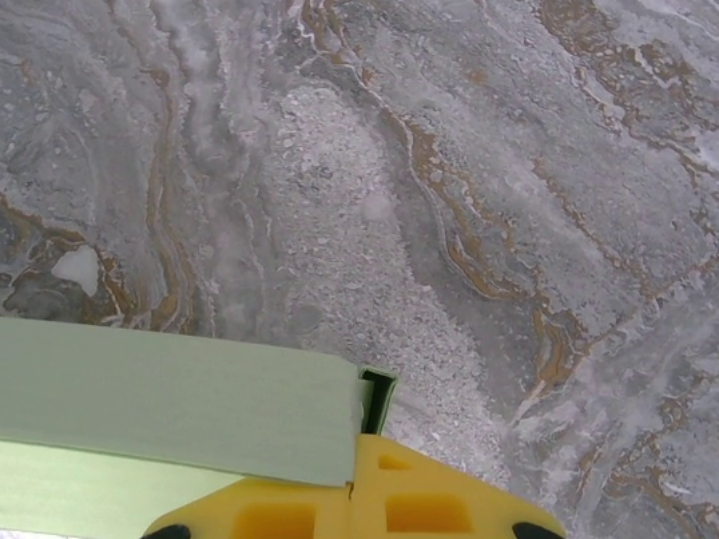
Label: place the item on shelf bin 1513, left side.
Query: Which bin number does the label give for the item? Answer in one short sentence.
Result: The label says the item goes in bin 1513.
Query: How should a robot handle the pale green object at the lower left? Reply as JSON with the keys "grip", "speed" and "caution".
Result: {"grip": "light but steady", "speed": "slow", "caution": "avoid squeezing hard, as it looks like thin card that could crush"}
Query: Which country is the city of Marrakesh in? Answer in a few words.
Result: Morocco
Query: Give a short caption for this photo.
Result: Pale green box above a marbled surface
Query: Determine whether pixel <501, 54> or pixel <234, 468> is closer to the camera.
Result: pixel <234, 468>
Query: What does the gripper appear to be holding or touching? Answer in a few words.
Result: A pale green, box-like object
